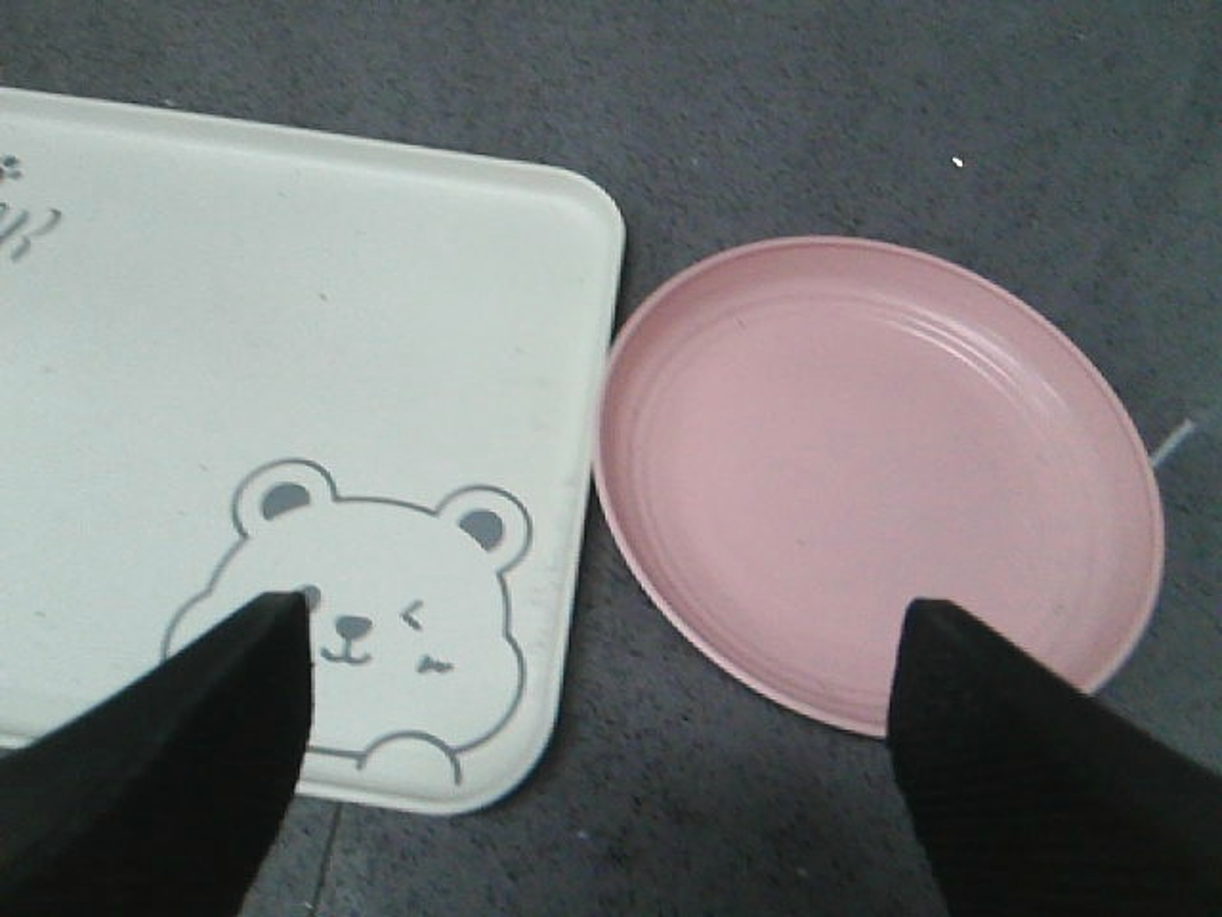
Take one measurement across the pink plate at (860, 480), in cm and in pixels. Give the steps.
True size ~ 19.6 cm
Edge pixels: (615, 533), (1129, 422)
Size in pixels = sqrt((1129 - 615)**2 + (533 - 422)**2) = 526 px
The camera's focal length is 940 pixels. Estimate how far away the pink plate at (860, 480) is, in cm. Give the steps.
Depth = focal length * true size / size in pixels = 940 * 19.6 / 526 = 35.0 cm
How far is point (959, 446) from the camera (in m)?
0.365
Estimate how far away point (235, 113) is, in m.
0.442
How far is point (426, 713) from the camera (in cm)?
29.7
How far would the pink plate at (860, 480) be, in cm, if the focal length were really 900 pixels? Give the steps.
Depth = focal length * true size / size in pixels = 900 * 19.6 / 526 = 33.5 cm
